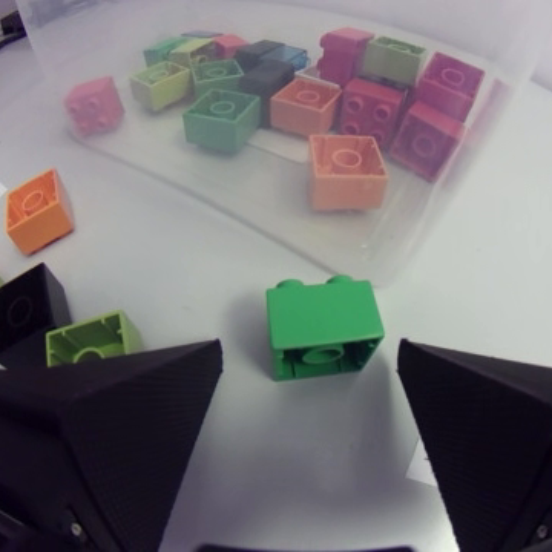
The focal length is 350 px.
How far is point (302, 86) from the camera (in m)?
0.082
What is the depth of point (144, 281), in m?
0.132
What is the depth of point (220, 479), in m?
0.092
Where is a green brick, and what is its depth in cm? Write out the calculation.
Position in the image: (324, 325)
Endpoints: (269, 331), (382, 323)
Size in the image = sqrt((382 - 269)^2 + (331 - 323)^2) = 113 px
Real size: about 3.1 cm
Distance from the camera = focal length * real size / size in the image = 350 * 3.1 / 113 = 9.6 cm
